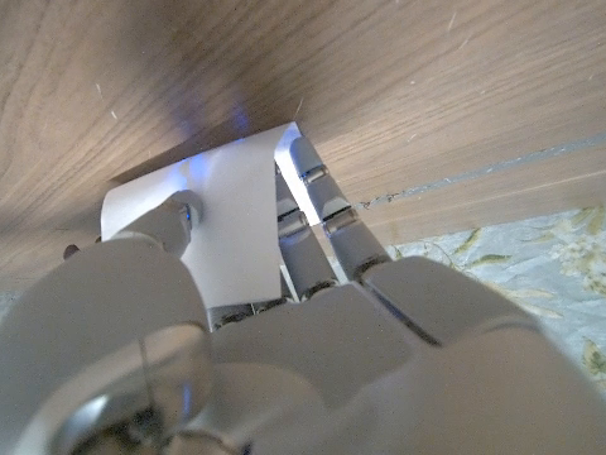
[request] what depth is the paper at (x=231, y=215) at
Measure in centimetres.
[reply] 12
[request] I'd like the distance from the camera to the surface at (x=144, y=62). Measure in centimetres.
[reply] 11
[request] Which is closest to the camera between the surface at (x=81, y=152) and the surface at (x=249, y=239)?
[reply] surface at (x=249, y=239)
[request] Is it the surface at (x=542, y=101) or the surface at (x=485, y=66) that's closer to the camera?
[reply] surface at (x=485, y=66)
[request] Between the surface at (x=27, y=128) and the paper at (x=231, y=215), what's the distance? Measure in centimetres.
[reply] 12
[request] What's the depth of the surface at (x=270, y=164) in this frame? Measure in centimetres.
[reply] 13
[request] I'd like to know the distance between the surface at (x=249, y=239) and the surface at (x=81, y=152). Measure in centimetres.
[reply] 12
